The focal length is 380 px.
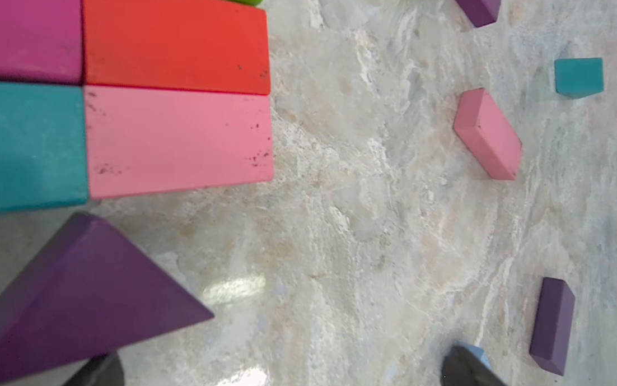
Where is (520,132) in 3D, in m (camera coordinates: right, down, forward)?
(0.167, -0.047, 0.306)

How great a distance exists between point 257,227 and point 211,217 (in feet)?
0.065

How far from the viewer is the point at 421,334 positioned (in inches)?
8.63

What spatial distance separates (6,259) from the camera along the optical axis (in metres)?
0.097

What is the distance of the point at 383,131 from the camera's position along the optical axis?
0.644 feet

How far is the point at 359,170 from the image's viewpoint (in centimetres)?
18.5

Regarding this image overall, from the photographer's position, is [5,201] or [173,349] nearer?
[5,201]

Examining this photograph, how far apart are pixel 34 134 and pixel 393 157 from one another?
16.0 cm

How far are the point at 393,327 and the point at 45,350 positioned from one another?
0.161 metres

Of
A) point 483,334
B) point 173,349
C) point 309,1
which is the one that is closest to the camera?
point 173,349

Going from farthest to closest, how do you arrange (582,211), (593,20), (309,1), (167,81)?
(593,20) → (582,211) → (309,1) → (167,81)

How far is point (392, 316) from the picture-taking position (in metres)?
0.203

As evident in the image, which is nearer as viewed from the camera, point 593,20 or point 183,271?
point 183,271

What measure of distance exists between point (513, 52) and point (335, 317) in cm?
24.8

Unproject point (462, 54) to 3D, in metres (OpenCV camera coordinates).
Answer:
(0.101, -0.087, 0.248)

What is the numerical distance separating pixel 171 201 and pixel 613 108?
55.7cm

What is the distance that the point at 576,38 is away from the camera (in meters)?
0.395

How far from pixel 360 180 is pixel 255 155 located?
0.235 feet

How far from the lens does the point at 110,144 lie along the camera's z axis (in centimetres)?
9.8

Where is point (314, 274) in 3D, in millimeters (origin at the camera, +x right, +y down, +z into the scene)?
(2, 32, 168)

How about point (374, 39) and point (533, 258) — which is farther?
point (533, 258)

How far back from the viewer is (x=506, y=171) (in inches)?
10.12

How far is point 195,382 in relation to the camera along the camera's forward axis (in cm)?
13.4
